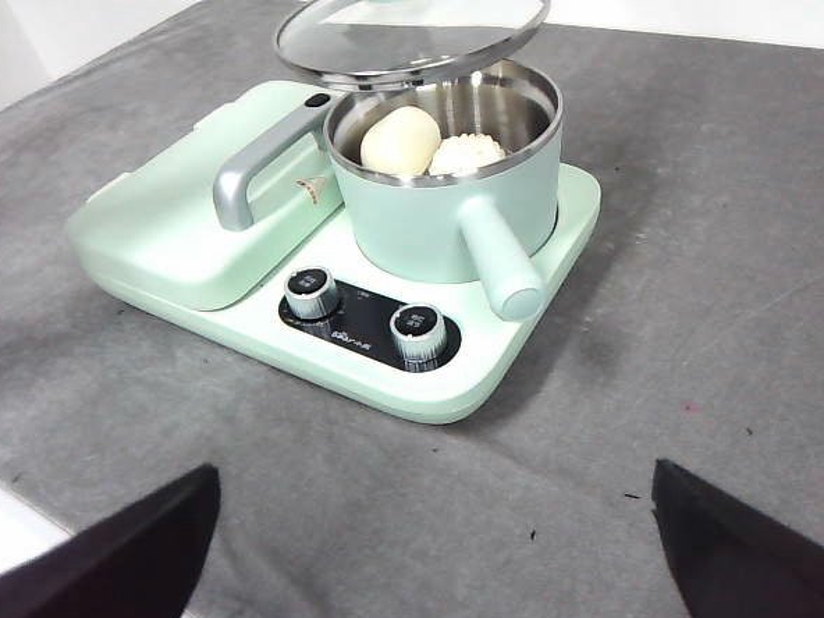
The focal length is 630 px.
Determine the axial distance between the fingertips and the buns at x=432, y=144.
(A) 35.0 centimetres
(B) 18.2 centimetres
A
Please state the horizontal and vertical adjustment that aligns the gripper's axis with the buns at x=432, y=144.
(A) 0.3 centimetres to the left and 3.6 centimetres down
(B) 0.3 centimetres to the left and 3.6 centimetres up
B
